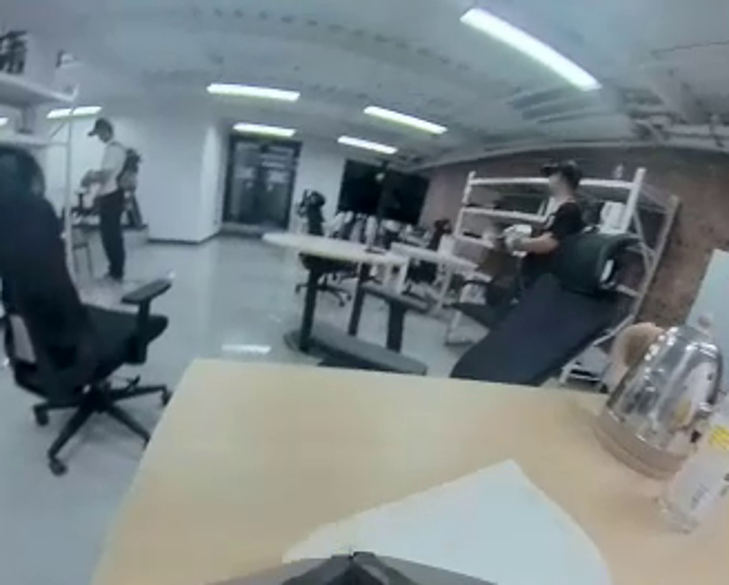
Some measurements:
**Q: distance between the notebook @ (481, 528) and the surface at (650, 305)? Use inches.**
140.9 inches

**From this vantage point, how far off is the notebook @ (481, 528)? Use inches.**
8.9 inches

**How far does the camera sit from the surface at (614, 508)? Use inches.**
10.7 inches

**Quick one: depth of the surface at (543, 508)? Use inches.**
10.2 inches

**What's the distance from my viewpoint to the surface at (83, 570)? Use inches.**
21.9 inches

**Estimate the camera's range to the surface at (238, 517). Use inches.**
7.8 inches

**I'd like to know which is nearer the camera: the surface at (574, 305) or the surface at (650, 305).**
the surface at (574, 305)

